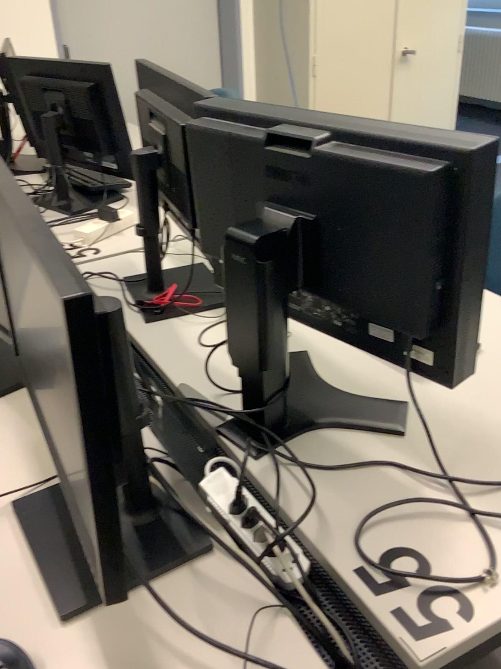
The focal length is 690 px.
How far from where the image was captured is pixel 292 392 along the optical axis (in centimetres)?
125

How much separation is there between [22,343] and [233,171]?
1.43ft

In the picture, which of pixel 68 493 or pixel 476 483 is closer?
pixel 68 493

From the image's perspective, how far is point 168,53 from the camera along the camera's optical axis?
3.63 m

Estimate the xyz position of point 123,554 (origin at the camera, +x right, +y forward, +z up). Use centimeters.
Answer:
(-15, 82, -26)

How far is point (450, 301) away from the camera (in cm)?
97

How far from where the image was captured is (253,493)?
3.53 feet

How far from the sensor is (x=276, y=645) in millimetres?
836

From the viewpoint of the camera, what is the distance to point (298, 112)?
112 centimetres

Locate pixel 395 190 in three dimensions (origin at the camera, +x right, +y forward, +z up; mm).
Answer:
(188, 893, 186)

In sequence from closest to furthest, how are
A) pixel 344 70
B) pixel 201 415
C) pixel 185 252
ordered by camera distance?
1. pixel 201 415
2. pixel 185 252
3. pixel 344 70

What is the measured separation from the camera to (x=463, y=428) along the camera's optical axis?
1.20m

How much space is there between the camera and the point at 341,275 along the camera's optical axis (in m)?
1.04

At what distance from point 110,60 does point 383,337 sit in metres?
2.88

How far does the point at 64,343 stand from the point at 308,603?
20.6 inches

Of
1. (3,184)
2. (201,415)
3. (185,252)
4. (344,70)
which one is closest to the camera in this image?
(3,184)

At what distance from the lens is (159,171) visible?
59.4 inches

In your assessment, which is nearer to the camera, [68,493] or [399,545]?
[68,493]

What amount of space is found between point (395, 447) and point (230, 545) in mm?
341

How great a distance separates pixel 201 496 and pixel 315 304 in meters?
0.35

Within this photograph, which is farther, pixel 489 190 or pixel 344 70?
pixel 344 70

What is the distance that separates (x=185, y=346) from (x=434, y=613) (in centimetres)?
78

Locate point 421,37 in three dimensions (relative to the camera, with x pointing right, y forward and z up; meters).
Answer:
(0.88, 3.56, 1.53)
